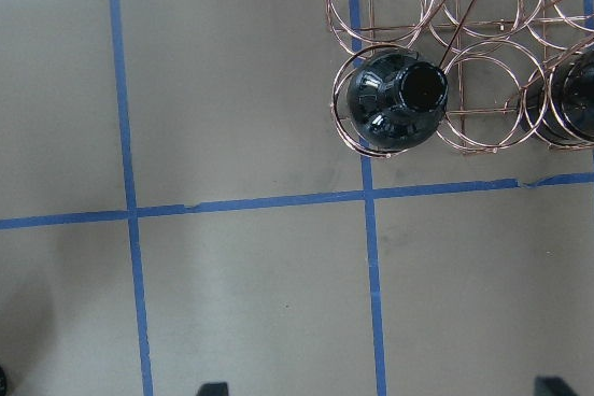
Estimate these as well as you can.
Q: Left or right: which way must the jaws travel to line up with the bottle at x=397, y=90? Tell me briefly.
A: In this image, the bottle at x=397, y=90 sits on the gripper's right.
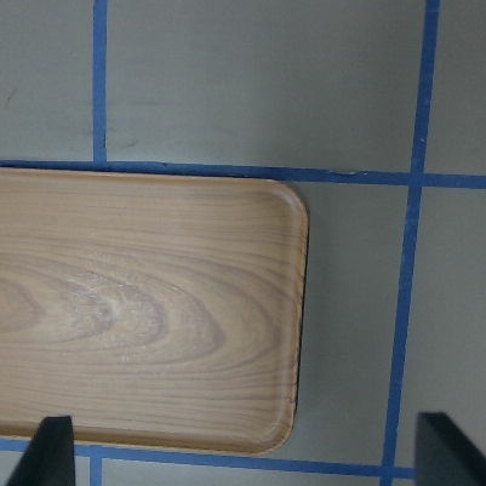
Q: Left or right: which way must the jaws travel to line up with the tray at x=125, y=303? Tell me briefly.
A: In this image, the tray at x=125, y=303 sits on the gripper's left.
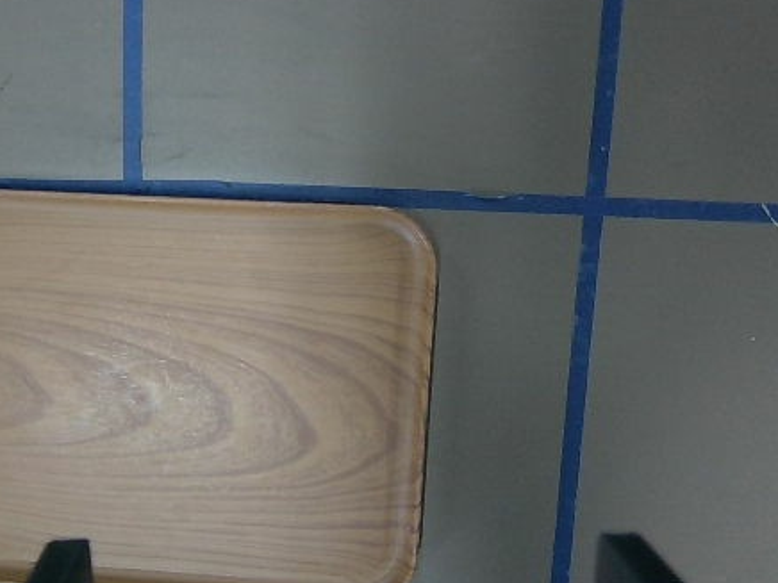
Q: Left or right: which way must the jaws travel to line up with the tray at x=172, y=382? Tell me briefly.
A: In this image, the tray at x=172, y=382 sits on the gripper's left.
